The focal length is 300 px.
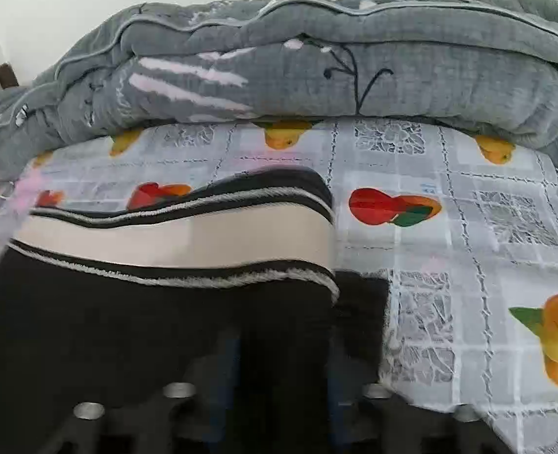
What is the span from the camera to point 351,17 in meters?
0.258

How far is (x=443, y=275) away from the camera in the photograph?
187mm

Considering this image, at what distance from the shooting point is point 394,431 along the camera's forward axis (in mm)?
56

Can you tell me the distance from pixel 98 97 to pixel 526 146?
60.4cm

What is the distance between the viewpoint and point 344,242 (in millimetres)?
224

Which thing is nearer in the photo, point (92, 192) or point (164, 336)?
point (164, 336)

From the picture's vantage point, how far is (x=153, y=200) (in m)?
0.310

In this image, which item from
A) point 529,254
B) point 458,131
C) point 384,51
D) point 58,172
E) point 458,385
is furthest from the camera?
point 58,172

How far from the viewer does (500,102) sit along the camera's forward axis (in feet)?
0.761

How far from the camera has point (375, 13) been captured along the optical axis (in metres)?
0.247

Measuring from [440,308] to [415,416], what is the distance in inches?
4.96

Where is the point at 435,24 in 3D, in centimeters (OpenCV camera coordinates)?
(15.1, -20.4, 21.9)

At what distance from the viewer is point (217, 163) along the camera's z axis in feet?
1.099

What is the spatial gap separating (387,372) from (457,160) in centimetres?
23.8

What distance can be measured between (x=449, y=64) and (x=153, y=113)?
14.32 inches

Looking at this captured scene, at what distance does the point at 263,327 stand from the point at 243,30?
0.331m

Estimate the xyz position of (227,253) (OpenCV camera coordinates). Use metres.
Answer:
(-0.026, 0.013, 0.148)

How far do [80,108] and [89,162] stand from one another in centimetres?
13.3

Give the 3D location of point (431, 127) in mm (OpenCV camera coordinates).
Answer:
(172, -117, 303)

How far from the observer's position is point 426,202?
24.5 centimetres

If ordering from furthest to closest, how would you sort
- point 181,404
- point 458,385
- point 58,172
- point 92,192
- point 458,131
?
point 58,172 > point 92,192 > point 458,131 > point 458,385 > point 181,404

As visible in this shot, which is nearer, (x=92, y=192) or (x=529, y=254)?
(x=529, y=254)

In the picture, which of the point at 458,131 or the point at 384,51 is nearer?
the point at 384,51
